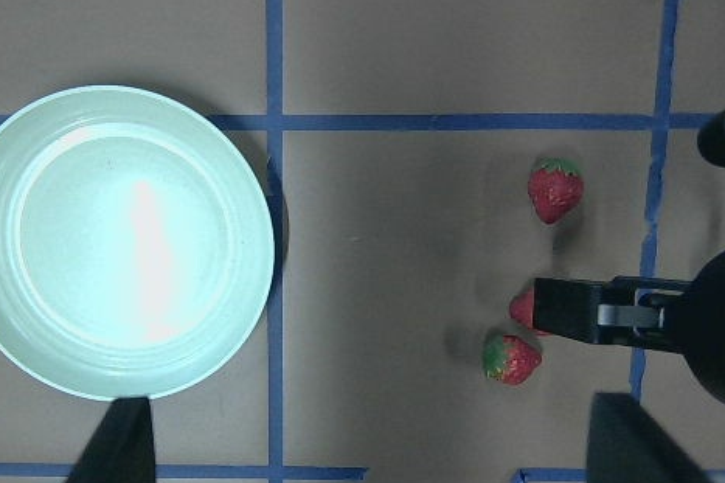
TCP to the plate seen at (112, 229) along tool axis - 12 inches.
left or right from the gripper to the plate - Left.
